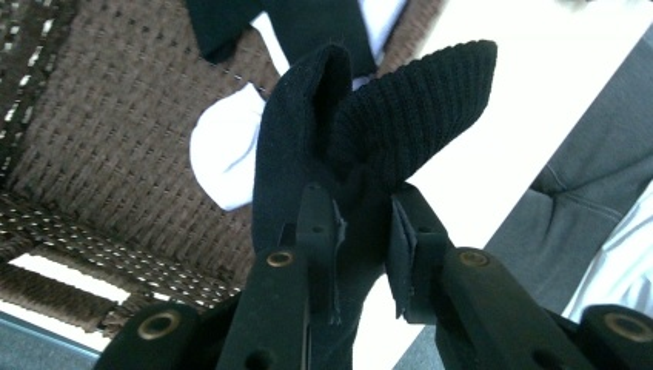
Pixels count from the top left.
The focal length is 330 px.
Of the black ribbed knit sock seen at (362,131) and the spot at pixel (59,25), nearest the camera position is the black ribbed knit sock seen at (362,131).
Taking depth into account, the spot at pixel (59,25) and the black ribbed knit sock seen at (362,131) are 30.5 cm apart.
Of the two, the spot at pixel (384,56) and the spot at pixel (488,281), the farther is the spot at pixel (384,56).
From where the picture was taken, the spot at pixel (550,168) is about 48.3 cm away.
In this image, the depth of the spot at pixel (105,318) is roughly 23.2 cm.
